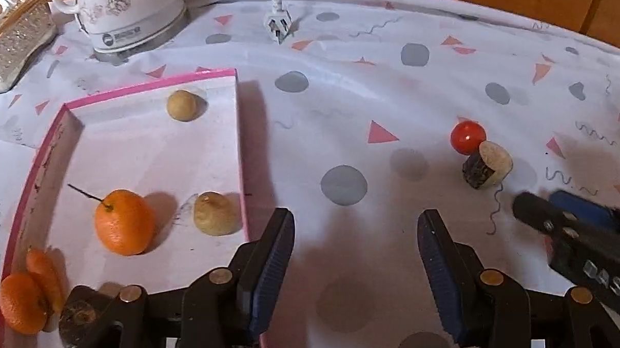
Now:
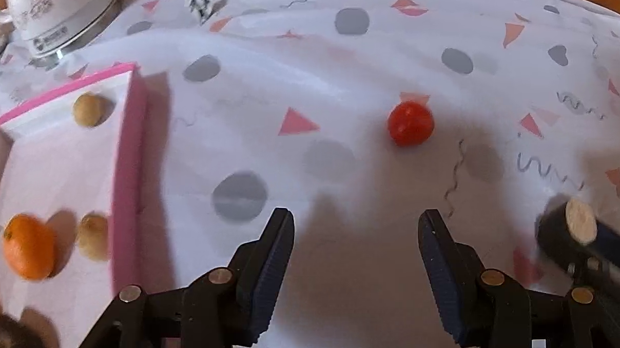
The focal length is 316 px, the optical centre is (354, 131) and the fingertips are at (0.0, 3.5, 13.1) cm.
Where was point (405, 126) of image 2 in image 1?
[466, 141]
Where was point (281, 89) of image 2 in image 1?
[363, 106]
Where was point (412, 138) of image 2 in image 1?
[472, 151]
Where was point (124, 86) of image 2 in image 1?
[229, 88]
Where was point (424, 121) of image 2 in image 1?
[480, 137]
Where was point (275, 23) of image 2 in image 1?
[349, 50]
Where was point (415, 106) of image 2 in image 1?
[472, 125]
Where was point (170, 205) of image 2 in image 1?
[279, 193]
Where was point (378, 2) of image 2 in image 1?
[432, 40]
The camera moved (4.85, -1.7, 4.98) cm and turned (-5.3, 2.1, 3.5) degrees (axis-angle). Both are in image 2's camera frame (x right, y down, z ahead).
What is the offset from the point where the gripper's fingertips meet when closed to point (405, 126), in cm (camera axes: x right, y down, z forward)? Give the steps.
Same point in image 1: (466, 141)
Lens distortion: too large to triangulate
Estimated depth ≈ 19.1 cm
Right of the camera = (x - centre x) · depth / focal length = (405 - 354) · 19.1 / 316 = 3.1 cm
Down from the camera = (y - centre y) · depth / focal length = (126 - 131) · 19.1 / 316 = -0.3 cm
From the fingertips = (right, down, depth) - fingertips = (3.1, -0.3, 19.1) - (0.0, 3.5, 13.1) = (3.1, -3.8, 6.0) cm
Between the fingers? no
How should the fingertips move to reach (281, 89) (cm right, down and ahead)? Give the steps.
Same point in image 1: (363, 106)
Lens distortion: small
With the camera's turn undone = (363, 106) rotated by (5.3, -2.1, -3.5) degrees = (349, 76)
Parallax in x = 349 - 281 = 68 px
Pixels from centre = 349 - 354 = -5 px
Depth = (focal length · move right - pixels from centre · move ahead) / parallax = (316 · 4.85 - (-5) · 4.98) / 68 = (1532.6 - (-24.9)) / 68 = 1557.5 / 68 = 22.9 cm
Right of the camera ≈ -5.4 cm
Down from the camera ≈ -3.1 cm
From the fingertips = (right, down, depth) - fingertips = (-5.4, -3.1, 22.9) - (0.0, 3.5, 13.1) = (-5.4, -6.6, 9.8) cm
Between the fingers? no
